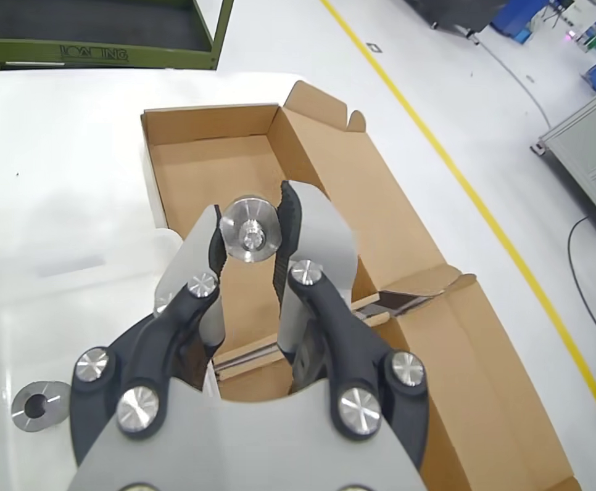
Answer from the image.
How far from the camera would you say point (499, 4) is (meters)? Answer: ~3.09 m
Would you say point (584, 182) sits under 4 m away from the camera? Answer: yep
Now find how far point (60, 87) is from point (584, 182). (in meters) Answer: ~3.28 m
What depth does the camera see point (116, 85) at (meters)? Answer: ~0.43 m
